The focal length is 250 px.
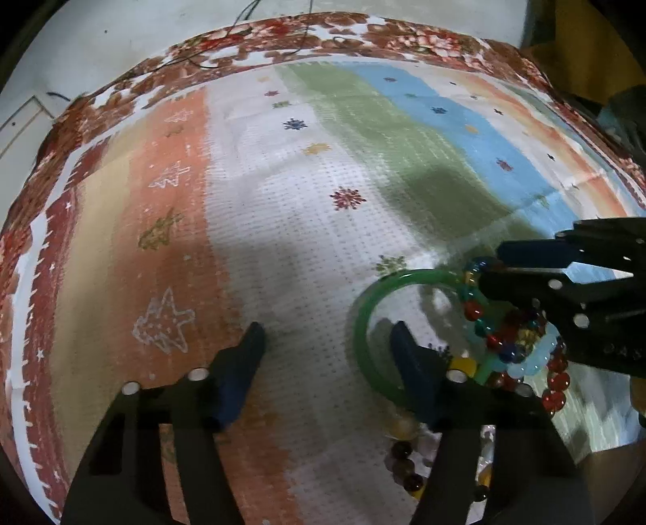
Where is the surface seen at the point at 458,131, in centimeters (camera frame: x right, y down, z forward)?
(14.8, -15.2, 22.1)

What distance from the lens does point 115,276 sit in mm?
127

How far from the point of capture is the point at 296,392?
0.331 ft

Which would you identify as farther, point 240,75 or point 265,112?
point 240,75

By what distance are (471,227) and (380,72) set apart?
0.343 meters

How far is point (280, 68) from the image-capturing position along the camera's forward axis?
0.315 meters

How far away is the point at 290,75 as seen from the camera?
0.962ft

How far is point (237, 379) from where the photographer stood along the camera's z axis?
80 millimetres

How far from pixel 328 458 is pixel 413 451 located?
0.038 meters

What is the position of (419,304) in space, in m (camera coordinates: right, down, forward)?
(0.049, 0.020, 0.123)

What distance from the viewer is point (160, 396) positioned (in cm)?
6.4

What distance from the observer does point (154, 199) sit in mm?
161

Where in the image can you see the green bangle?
(365, 315)

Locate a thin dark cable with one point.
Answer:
(307,27)

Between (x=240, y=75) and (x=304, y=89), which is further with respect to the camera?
(x=240, y=75)

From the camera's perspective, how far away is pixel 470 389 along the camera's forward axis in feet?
0.215

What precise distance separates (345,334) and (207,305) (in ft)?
0.240

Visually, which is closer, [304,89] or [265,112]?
[265,112]

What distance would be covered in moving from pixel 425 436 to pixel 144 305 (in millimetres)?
166
